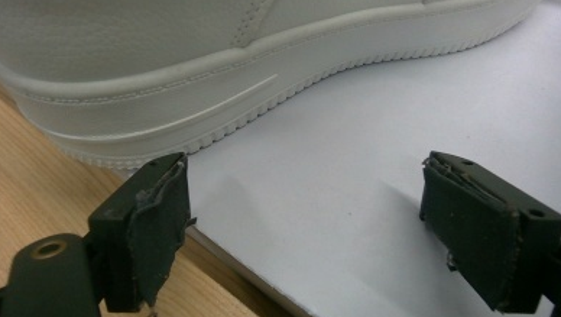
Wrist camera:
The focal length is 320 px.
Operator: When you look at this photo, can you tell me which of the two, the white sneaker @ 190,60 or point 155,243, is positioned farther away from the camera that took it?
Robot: The white sneaker @ 190,60.
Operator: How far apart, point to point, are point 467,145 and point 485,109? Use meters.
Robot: 0.026 meters.
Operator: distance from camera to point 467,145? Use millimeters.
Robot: 125 millimeters.
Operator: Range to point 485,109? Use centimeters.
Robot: 13.7 centimeters.
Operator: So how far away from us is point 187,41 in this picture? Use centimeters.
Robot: 8.8 centimeters.
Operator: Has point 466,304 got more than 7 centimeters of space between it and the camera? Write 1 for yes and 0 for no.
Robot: 1
